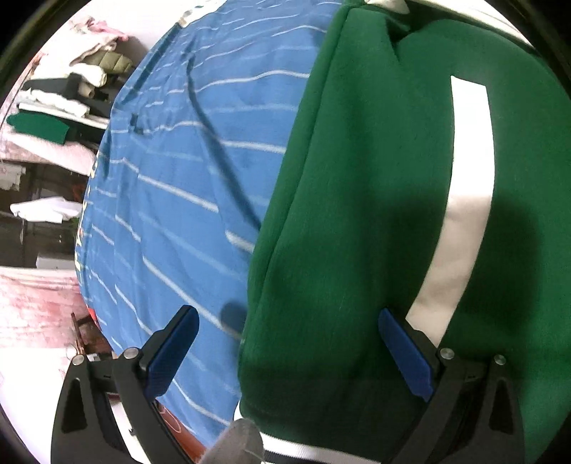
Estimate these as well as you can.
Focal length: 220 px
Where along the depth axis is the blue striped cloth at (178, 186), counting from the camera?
approx. 173 mm
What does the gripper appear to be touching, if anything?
Green fabric with a white stripe.
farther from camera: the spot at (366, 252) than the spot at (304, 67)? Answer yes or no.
no
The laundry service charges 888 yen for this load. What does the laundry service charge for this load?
The laundry service charges 888 yen for this load.
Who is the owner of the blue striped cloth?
The photo cannot show that.
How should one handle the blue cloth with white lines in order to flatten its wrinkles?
It should be pulled gently from its edges and smoothed without snagging the fabric.
